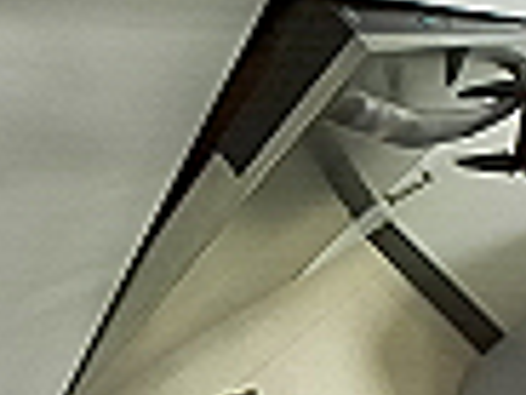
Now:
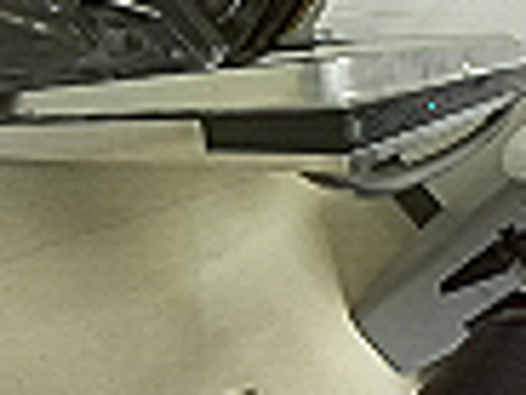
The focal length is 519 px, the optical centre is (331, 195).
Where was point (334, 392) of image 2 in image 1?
out of view
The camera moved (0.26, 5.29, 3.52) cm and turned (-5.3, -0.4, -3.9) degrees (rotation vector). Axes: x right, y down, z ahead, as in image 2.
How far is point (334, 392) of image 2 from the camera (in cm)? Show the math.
In image 1: out of view, so can't triangulate
Depth ≈ 110.0 cm
